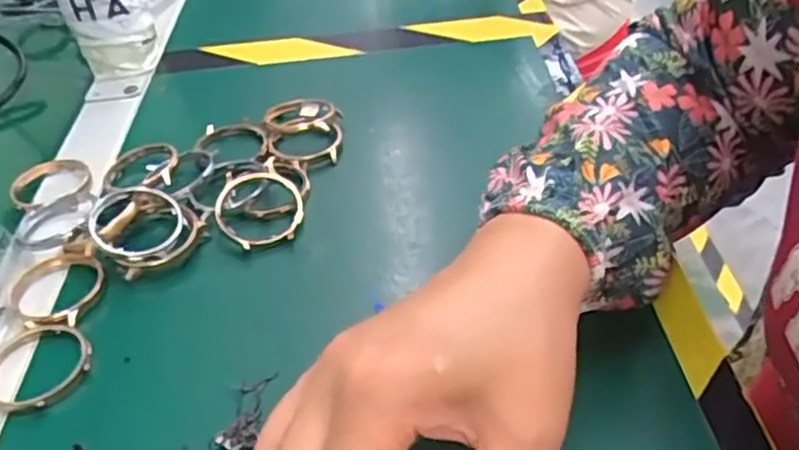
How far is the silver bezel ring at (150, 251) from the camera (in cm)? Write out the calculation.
Edges: (87, 222), (185, 222)
True size ≈ 5.1 cm
Size in the image = 185 − 87 = 98 px
Focal length ≈ 710 px
Distance from the camera = focal length × true size ÷ size in the image = 710 × 5.1 ÷ 98 = 36.9 cm
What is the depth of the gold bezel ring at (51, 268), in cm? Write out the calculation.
Edges: (16, 315), (103, 267)
True size ≈ 5.0 cm
Size in the image = √((103 − 16)² + (315 − 267)²) = 99 px
Distance from the camera = focal length × true size ÷ size in the image = 710 × 5.0 ÷ 99 = 35.9 cm
